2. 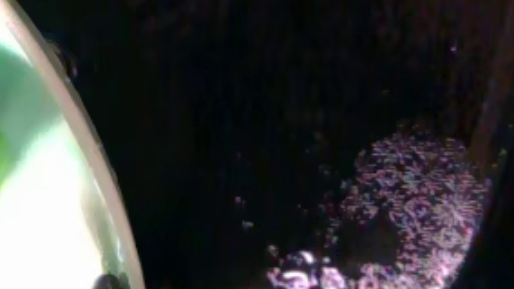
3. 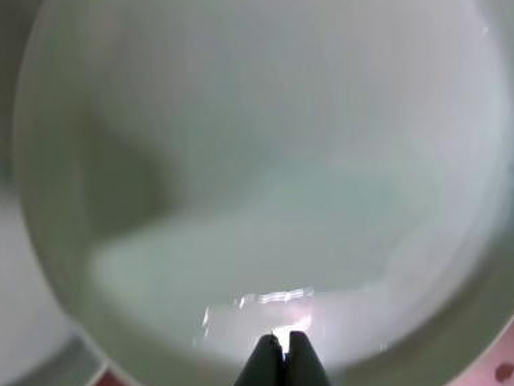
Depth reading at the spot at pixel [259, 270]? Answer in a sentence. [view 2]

It's 0.097 m away.

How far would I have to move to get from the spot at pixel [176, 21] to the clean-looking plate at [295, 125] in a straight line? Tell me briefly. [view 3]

0.053 m or so.

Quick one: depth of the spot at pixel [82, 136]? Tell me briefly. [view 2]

0.085 m.

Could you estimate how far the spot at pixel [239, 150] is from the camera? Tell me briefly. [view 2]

Estimated at 0.088 m.

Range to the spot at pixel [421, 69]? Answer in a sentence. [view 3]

The depth is 0.164 m.

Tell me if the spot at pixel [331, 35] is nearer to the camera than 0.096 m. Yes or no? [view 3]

No

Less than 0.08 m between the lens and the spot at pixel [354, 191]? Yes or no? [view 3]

No

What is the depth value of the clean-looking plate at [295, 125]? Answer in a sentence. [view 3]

That's 0.161 m.

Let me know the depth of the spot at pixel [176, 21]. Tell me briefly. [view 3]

Roughly 0.147 m.

